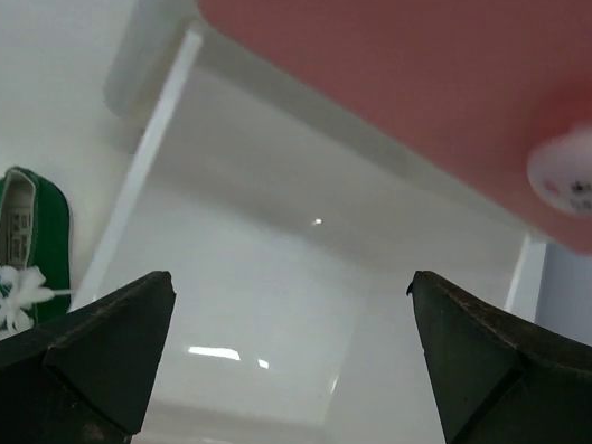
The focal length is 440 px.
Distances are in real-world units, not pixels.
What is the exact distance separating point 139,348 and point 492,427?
9.1 centimetres

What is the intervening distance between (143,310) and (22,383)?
0.052m

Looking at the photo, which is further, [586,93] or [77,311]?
[586,93]

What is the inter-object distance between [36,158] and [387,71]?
0.352 metres

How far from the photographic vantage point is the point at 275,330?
48.3 cm

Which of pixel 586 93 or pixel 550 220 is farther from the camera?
pixel 550 220

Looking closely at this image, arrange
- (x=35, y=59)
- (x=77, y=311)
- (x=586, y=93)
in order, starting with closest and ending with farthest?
1. (x=77, y=311)
2. (x=586, y=93)
3. (x=35, y=59)

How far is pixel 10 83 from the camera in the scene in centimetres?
39.6

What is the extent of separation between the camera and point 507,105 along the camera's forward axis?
6.84 inches

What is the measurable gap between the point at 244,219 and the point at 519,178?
0.276 metres

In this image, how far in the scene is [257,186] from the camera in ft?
1.419

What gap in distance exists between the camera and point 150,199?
0.408m

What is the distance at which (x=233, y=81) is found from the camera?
0.404 meters

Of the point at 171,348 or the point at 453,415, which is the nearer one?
the point at 453,415

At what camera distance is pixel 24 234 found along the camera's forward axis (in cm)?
34.1

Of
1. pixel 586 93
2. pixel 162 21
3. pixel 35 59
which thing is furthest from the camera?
pixel 35 59

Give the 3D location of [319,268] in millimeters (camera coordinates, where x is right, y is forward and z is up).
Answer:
(26, 478, -52)

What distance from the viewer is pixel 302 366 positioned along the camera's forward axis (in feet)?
1.639

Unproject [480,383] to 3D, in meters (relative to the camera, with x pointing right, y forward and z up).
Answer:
(0.040, 0.091, -0.035)

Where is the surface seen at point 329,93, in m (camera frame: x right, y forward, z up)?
(0.016, 0.202, 0.059)

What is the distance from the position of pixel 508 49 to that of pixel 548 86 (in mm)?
24

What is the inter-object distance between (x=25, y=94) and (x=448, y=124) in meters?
0.380

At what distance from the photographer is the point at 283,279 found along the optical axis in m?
0.470
